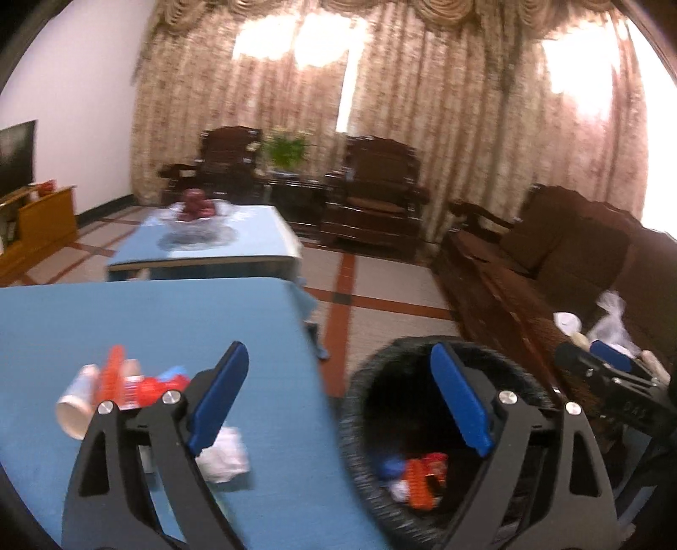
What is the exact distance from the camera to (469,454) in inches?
13.57

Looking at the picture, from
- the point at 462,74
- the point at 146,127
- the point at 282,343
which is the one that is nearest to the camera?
the point at 282,343

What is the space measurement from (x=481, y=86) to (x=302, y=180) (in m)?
2.247

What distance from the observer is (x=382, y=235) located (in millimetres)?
1984

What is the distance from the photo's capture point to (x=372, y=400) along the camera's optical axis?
33.7 centimetres

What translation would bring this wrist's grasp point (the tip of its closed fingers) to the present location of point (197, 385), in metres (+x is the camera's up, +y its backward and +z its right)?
(-0.006, 0.049, -0.054)

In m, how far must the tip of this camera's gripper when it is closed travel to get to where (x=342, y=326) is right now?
1.104

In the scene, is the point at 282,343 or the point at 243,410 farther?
the point at 282,343

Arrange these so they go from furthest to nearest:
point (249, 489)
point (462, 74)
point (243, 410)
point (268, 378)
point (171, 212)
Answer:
point (462, 74) → point (171, 212) → point (268, 378) → point (243, 410) → point (249, 489)

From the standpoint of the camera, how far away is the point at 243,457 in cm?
19.3

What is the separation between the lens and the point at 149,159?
255.3 cm

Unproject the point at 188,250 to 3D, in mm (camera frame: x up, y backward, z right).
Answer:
(73, -613, -409)

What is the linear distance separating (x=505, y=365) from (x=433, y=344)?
5.33 inches

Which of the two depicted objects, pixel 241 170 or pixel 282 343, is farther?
pixel 241 170

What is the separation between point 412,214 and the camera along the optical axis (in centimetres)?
195.0

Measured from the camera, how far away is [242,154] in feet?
7.623

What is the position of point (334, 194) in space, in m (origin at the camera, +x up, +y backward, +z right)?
(0.657, -1.990, -0.053)

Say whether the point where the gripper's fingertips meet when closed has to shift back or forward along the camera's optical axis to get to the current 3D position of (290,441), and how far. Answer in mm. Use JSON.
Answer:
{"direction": "forward", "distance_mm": 111}

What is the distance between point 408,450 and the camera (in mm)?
391

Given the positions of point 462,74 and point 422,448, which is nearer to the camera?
point 422,448

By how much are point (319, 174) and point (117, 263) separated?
233.6 cm

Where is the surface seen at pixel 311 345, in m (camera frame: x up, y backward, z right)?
(-0.108, -0.406, -0.047)

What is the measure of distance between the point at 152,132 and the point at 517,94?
14.567 feet

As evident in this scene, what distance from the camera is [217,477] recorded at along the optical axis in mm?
167

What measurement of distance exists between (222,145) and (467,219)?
244.9 centimetres

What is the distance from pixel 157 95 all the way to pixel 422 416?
410.2 cm

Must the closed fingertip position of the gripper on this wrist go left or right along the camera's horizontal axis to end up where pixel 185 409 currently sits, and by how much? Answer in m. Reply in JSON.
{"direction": "left", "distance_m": 0.053}
